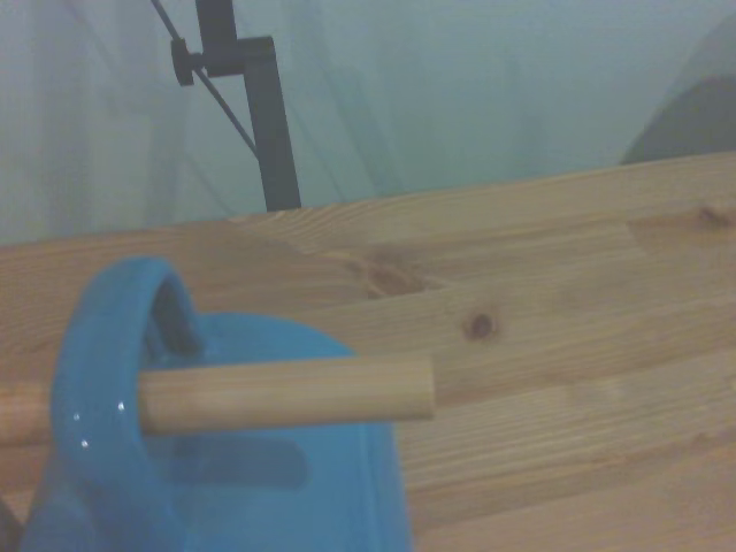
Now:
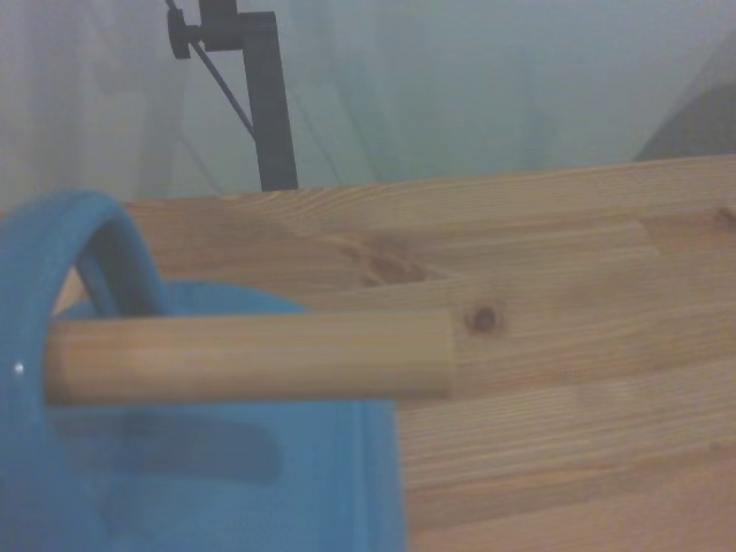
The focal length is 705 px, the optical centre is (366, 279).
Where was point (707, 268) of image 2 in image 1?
[691, 267]
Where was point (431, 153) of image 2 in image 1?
[428, 159]
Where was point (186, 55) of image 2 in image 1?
[190, 82]
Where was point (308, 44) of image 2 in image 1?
[305, 61]
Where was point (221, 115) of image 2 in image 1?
[223, 133]
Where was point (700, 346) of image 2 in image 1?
[686, 343]
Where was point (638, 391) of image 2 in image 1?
[628, 388]
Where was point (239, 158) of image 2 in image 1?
[243, 173]
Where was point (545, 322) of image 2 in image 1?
[539, 326]
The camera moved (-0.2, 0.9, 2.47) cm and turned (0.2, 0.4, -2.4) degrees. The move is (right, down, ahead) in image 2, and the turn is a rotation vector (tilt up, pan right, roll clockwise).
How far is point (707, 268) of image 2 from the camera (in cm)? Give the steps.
Same point in image 1: (691, 267)
Lens distortion: small
With the camera's turn undone = (691, 267) rotated by (-0.2, -0.4, 2.4) degrees = (685, 283)
Parallax in x = 685 - 707 = -22 px
Pixels from centre = 685 - 366 = 319 px
Depth = (focal length * move right - pixels from centre * move ahead) / parallax = (705 * (-0.2) - 319 * 2.47) / (-22) = (-141 - 787.93) / (-22) = -928.93 / (-22) = 42.2 cm
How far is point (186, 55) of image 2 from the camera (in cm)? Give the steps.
Same point in image 1: (190, 82)
Lens distortion: small
With the camera's turn undone = (190, 82) rotated by (-0.2, -0.4, 2.4) degrees = (193, 77)
Parallax in y = 77 - 55 = 22 px
Pixels from centre = 77 - 279 = -202 px
Depth = (focal length * move down - pixels from centre * move ahead) / parallax = (705 * 0.9 - (-202) * 2.47) / 22 = (634.5 - (-498.94)) / 22 = 1133.44 / 22 = 51.5 cm
